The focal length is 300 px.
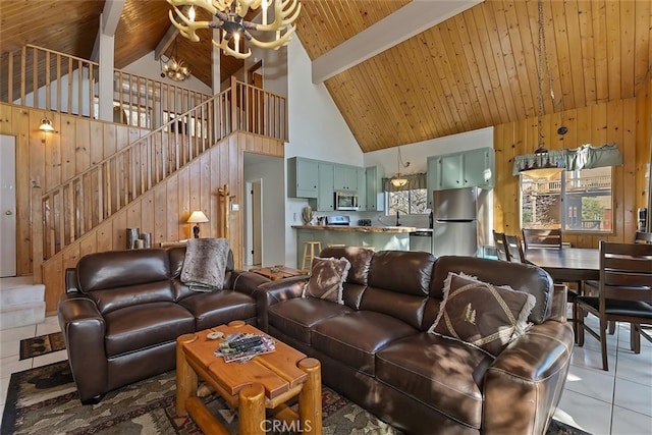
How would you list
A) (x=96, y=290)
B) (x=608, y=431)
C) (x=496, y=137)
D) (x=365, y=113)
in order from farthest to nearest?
(x=365, y=113) > (x=496, y=137) > (x=96, y=290) > (x=608, y=431)

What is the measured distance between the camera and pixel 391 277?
2.50 meters

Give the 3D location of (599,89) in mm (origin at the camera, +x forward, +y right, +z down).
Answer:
(4582, 4148, -1946)

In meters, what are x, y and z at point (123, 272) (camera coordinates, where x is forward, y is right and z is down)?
(2.75, -1.84, 0.50)

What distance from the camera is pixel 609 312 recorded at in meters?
2.42

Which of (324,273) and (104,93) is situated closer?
(324,273)

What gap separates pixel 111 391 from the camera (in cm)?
211

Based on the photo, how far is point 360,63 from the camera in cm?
622

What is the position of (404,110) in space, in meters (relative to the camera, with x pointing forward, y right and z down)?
(6.54, 1.71, -2.32)

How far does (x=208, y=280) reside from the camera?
120 inches

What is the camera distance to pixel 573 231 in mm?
5000

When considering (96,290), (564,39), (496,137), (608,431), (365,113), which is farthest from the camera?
(365,113)

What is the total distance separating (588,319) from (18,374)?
18.2ft

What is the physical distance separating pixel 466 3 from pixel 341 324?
15.6ft

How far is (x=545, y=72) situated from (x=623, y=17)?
3.31ft

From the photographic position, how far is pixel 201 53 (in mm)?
8039

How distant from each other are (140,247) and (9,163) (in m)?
2.35

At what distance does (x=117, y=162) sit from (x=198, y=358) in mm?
4232

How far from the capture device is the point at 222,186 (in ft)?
17.8

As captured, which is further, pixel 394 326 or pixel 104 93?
pixel 104 93

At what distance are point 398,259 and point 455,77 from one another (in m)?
4.46

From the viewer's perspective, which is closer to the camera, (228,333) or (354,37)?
(228,333)

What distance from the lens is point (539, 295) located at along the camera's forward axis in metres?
1.83
